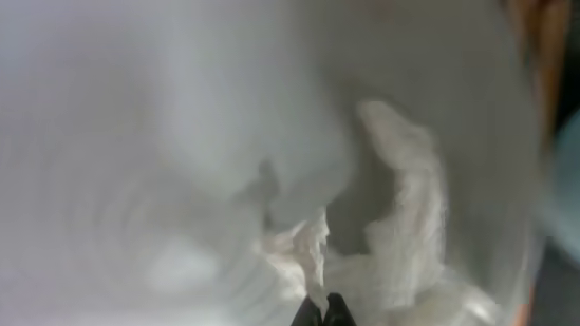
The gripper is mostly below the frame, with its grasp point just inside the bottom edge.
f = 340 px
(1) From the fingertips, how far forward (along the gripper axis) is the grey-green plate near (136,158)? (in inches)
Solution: About 0.7 in.
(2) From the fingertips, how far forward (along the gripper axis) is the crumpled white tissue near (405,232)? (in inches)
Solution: About 0.7 in.
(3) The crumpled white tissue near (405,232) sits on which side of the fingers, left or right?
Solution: Right.
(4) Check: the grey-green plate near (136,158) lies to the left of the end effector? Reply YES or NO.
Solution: YES.
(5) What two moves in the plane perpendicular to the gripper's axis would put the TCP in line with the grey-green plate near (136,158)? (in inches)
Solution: 2.0 in to the left / 1.5 in up.
